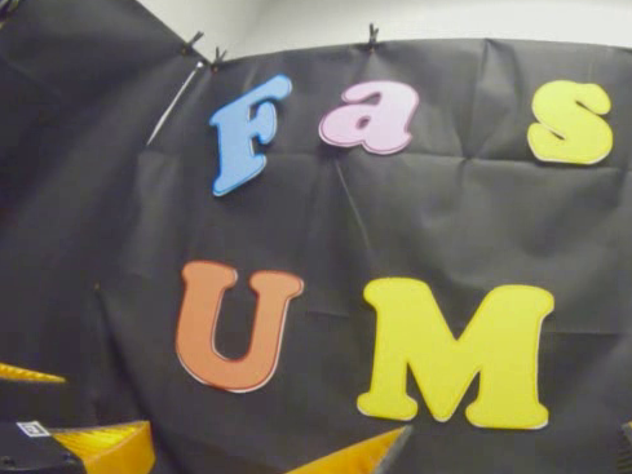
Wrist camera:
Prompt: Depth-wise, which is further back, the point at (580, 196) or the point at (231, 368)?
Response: the point at (231, 368)

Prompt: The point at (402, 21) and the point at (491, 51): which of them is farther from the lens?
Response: the point at (402, 21)

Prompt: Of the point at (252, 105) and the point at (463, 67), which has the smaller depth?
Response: the point at (463, 67)

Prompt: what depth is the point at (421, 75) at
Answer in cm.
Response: 92.7 cm

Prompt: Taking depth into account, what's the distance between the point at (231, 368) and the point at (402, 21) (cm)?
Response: 159.3 cm

